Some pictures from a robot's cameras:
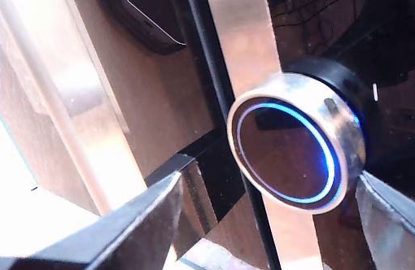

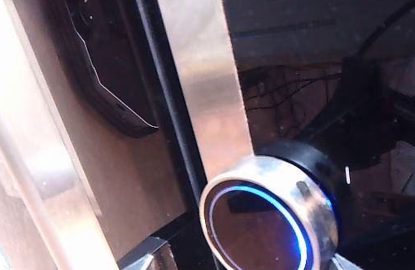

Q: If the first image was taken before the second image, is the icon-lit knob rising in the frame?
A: No.
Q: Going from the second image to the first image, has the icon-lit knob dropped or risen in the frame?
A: Risen.
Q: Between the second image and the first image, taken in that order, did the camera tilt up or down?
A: Down.
